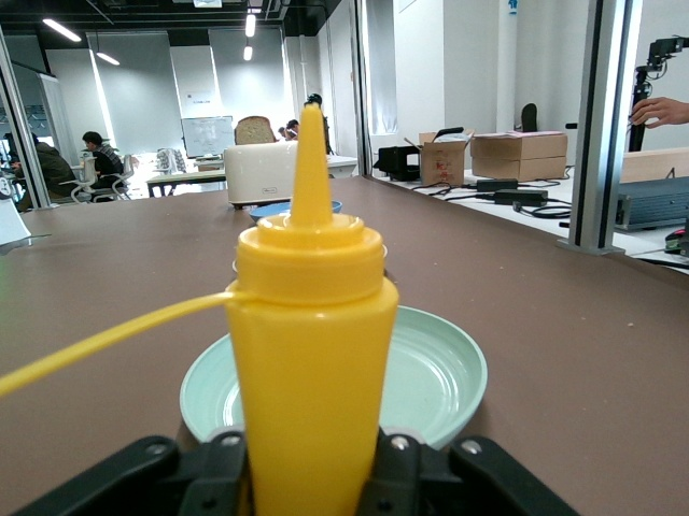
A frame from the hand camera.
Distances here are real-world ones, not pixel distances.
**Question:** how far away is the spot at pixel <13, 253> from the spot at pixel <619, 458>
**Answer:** 97.5 cm

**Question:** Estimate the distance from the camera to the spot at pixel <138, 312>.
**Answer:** 45.8 cm

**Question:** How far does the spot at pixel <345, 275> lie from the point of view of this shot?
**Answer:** 8.3 cm

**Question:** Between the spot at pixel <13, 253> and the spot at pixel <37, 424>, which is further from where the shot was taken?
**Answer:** The spot at pixel <13, 253>

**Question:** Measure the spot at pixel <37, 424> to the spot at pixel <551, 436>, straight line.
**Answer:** 32.8 cm

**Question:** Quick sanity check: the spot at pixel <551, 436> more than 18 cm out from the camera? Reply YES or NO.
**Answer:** YES

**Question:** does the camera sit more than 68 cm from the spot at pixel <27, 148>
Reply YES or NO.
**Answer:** YES

